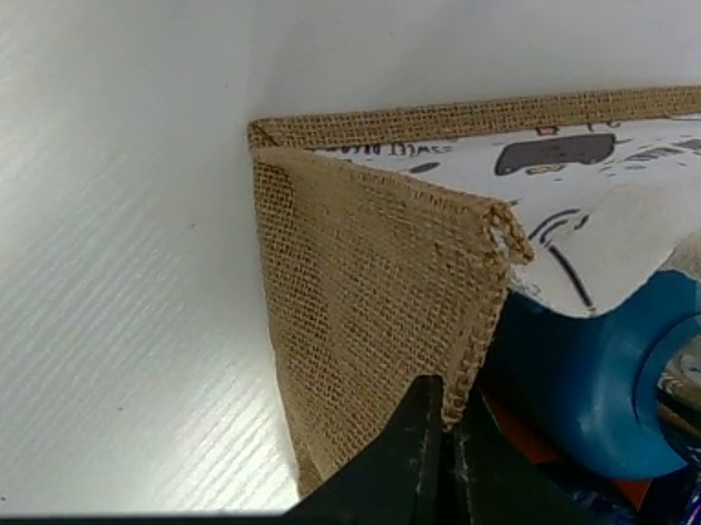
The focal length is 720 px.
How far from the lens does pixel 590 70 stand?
265mm

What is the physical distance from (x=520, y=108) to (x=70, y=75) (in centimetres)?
14.8

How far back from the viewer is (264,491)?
27.6 cm

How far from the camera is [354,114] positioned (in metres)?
0.245

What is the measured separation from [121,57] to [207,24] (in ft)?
0.090

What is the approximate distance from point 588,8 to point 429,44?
64 millimetres

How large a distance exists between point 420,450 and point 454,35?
0.184m

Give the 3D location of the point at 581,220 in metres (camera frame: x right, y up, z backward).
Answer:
(0.040, 0.007, -0.121)

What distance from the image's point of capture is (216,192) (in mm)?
243

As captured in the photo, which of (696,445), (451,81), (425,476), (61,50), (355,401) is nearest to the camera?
(425,476)

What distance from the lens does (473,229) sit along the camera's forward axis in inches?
4.18

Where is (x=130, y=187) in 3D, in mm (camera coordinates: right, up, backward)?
(-68, 23, -236)

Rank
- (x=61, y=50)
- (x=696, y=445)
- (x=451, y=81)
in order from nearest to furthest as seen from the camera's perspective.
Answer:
(x=696, y=445) → (x=61, y=50) → (x=451, y=81)

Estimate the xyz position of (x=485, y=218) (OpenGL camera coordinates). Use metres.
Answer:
(0.020, 0.006, -0.102)

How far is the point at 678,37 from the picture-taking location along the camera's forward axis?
0.888 ft

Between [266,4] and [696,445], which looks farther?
[266,4]

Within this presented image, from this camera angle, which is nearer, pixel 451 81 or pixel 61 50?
pixel 61 50

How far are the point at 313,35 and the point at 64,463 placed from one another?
6.56 inches

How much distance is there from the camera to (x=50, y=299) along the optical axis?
0.238 m

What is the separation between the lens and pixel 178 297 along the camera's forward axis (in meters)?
0.249

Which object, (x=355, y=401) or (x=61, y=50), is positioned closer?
(x=355, y=401)

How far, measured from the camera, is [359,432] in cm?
17.2

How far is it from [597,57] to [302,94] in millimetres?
113
